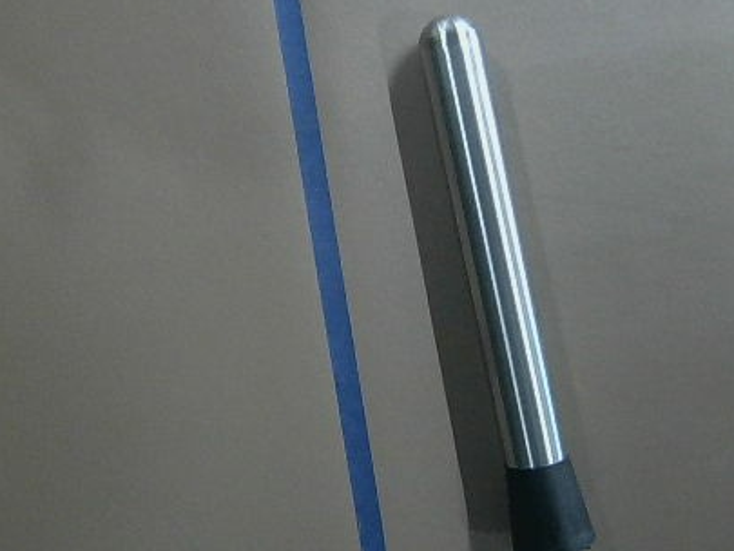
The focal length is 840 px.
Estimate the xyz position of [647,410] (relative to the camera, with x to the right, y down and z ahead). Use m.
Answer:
(0.115, 0.055, 0.345)

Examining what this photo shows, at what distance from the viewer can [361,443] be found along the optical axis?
332 millimetres

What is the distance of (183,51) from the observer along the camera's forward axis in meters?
0.317

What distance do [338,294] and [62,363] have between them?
10.6cm

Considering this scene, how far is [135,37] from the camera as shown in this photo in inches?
12.38

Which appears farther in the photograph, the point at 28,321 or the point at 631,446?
the point at 631,446

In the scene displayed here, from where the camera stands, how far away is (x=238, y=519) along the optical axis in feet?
1.079

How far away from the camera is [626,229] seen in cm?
33.9

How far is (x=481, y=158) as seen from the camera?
1.034 feet

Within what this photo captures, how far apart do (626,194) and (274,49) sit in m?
0.151

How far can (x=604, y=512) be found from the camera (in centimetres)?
34.5

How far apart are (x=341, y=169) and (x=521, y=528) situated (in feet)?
0.505

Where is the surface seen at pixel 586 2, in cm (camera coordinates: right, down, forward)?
(8.7, -10.9, 33.2)

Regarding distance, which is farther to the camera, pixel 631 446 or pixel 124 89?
pixel 631 446

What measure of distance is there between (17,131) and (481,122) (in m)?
0.172

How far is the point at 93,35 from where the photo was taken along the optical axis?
1.025 feet

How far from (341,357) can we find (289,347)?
0.82 inches

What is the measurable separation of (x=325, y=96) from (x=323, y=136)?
15 millimetres

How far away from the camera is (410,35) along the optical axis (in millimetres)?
326

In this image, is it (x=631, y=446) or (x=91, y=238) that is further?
(x=631, y=446)

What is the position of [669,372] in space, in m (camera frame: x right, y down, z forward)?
(0.124, 0.040, 0.345)
